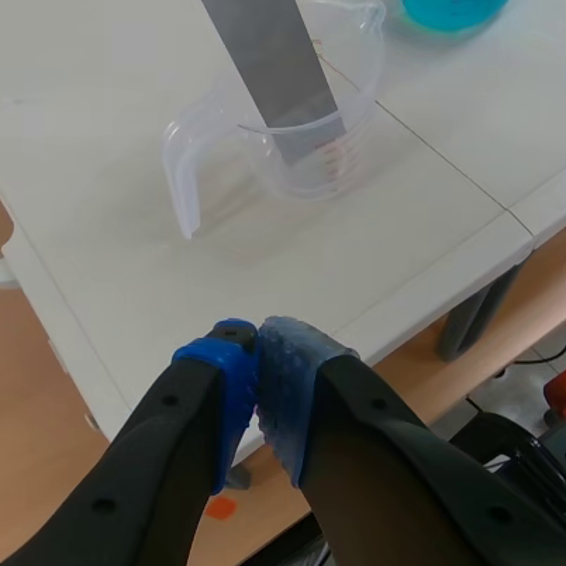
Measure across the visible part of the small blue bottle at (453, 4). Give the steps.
Actual size ≈ 6.6 cm
Opposite edges: (403, 4), (504, 4)
Apparent size = 504 - 403 = 101 px
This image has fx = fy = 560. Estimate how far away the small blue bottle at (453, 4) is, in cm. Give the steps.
Distance from the camera = focal length * actual size / apparent size = 560 * 6.6 / 101 = 36.6 cm
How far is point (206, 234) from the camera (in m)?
0.37
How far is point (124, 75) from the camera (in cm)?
44.2
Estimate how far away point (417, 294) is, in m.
0.32
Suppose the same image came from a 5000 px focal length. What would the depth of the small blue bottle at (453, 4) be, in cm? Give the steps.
Distance from the camera = focal length * actual size / apparent size = 5000 * 6.6 / 101 = 326.7 cm
